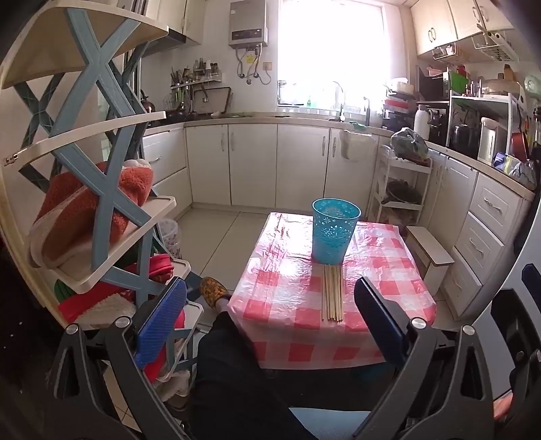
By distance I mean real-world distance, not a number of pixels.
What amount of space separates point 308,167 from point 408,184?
0.806 m

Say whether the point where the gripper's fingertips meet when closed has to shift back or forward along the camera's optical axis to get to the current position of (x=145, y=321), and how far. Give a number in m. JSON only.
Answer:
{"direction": "back", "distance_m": 0.059}

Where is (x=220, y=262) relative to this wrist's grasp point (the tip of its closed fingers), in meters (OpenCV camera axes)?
(-0.289, 0.217, 1.069)

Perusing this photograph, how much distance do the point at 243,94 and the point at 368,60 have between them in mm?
1315

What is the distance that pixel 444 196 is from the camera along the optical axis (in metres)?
1.024

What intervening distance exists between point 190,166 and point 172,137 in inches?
11.73

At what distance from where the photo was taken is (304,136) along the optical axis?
132.6 cm

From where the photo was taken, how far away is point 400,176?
51.89 inches

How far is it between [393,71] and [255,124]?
1565mm

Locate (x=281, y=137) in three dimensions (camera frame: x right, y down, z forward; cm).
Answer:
(8.6, -56.3, 134.3)

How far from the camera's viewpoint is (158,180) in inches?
45.72

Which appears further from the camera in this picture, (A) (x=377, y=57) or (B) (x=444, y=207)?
(A) (x=377, y=57)

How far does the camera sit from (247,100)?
1.701 metres

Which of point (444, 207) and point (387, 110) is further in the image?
point (387, 110)

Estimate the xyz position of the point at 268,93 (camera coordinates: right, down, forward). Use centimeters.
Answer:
(0.1, -116.7, 167.0)

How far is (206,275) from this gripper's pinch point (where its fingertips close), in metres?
1.059

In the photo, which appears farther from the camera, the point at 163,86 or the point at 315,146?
the point at 163,86

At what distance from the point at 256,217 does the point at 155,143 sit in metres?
0.951

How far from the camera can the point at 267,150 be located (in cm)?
139.4

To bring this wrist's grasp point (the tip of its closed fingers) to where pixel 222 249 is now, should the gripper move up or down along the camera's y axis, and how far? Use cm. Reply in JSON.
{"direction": "down", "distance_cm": 15.5}

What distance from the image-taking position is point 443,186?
1025 millimetres

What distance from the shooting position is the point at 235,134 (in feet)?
4.450

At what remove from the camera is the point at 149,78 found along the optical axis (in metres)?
1.376

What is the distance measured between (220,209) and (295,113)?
110.0 cm

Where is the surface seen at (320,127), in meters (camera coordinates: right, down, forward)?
(0.349, -0.626, 1.285)
